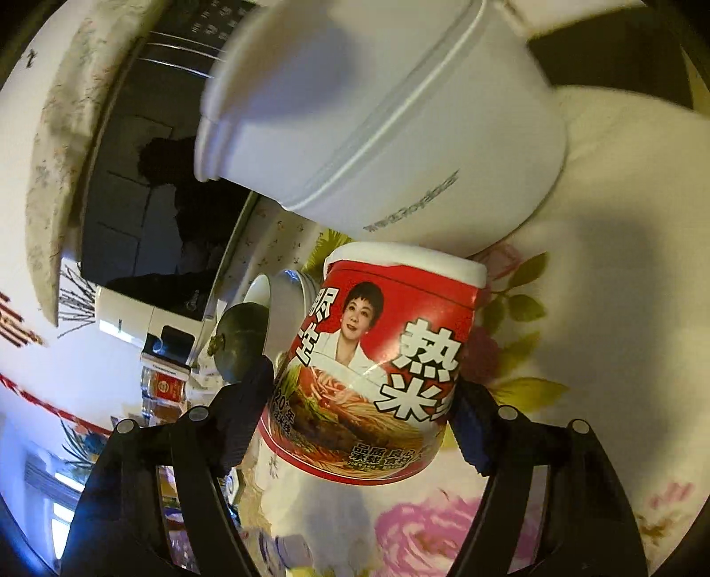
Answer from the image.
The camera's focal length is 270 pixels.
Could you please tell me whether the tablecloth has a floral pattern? Yes, the tablecloth has a floral pattern.
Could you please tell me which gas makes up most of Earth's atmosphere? Nitrogen makes up most of Earth's atmosphere.
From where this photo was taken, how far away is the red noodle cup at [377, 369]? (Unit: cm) 7.9 cm.
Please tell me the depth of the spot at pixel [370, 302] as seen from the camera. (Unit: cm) 8.4 cm.
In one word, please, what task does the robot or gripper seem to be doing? Grasping
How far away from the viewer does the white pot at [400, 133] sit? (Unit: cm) 9.1 cm.
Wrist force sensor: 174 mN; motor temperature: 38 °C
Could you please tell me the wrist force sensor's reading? The wrist force sensor reads 174 mN.
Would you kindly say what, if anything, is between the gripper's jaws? A red cup with Chinese characters and a woman's picture on it is between the gripper's jaws.
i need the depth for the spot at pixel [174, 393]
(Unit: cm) 59.1 cm.
